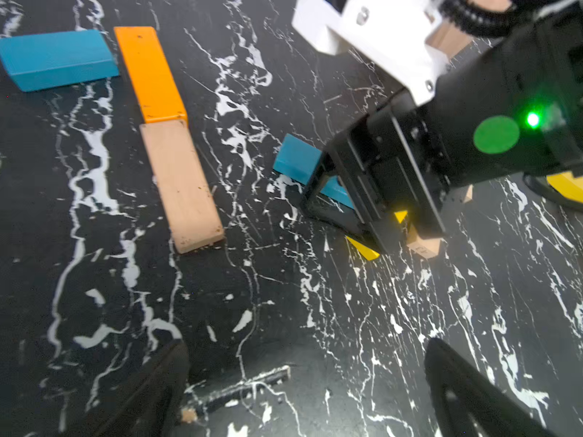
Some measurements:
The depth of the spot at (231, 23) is twenty-six centimetres.
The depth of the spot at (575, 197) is thirty-one centimetres.
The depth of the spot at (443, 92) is ten centimetres.
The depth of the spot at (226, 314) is seventeen centimetres.
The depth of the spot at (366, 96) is twenty-eight centimetres.
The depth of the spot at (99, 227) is sixteen centimetres.
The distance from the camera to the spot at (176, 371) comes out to nine centimetres.
